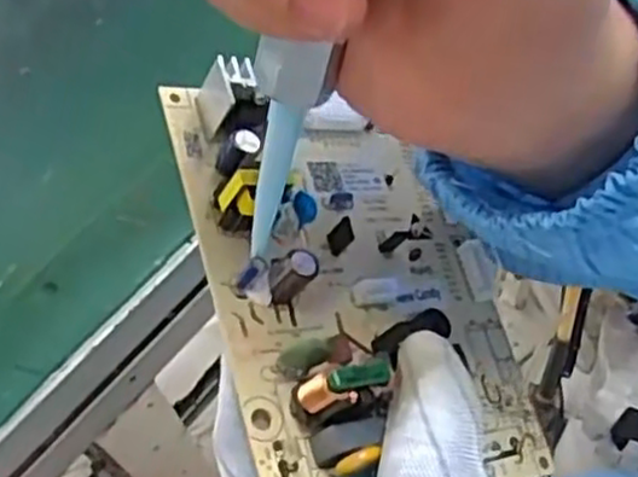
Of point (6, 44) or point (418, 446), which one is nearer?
point (418, 446)

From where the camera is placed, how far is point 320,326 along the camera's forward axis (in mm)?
243

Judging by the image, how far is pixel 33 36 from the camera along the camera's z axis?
477 mm

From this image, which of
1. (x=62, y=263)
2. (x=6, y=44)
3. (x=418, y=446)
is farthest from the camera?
(x=6, y=44)

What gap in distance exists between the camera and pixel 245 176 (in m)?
0.228

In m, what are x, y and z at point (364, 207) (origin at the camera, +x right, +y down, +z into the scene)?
(0.015, -0.010, 0.274)

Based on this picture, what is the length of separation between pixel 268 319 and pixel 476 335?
0.075 metres

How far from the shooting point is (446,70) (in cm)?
17.4

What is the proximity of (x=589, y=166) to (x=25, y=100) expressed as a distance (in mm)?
333

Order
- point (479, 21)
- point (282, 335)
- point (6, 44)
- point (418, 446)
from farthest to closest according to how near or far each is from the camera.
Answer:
point (6, 44) → point (282, 335) → point (418, 446) → point (479, 21)

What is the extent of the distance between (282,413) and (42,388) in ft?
0.533

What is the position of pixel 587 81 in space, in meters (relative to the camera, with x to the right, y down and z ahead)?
(0.057, -0.033, 0.176)

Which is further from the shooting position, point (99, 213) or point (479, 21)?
point (99, 213)

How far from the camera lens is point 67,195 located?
16.09 inches

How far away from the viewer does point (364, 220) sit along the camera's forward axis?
10.71 inches

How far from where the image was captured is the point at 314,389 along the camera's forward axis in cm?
21.5

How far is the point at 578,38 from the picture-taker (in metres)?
0.164

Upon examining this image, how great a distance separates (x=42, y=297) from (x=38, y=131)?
0.353ft

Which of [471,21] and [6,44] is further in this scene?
[6,44]

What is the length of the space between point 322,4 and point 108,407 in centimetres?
28.6

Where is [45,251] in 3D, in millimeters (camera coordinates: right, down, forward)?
(-126, 7, 388)

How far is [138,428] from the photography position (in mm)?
445
